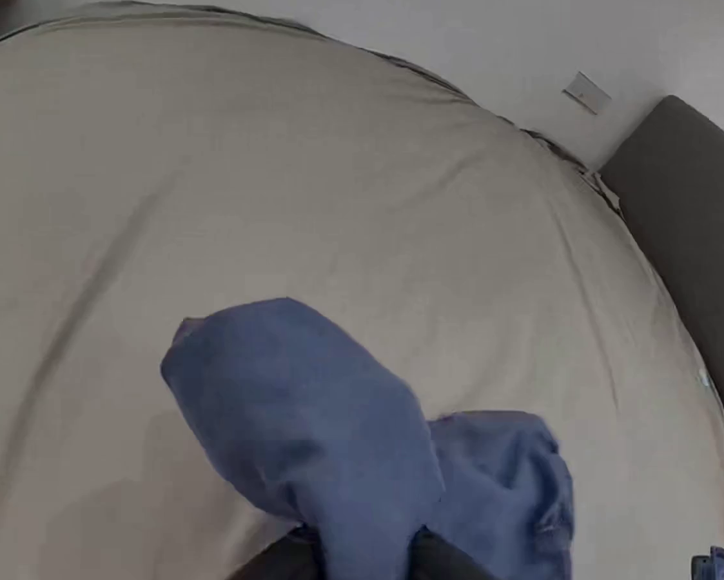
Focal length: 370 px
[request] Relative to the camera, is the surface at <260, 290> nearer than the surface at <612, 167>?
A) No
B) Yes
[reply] B)
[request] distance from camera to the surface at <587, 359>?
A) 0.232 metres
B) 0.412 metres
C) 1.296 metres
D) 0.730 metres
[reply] B)
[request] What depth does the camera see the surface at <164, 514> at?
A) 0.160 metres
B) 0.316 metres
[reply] A)
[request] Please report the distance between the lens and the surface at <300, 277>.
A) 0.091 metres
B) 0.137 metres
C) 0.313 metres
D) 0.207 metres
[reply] C)
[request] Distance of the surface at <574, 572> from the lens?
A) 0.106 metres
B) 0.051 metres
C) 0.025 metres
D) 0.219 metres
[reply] D)
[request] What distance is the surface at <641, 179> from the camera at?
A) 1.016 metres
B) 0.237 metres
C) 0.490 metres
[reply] A)
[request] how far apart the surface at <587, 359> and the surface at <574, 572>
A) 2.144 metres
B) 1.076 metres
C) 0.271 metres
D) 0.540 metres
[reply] C)
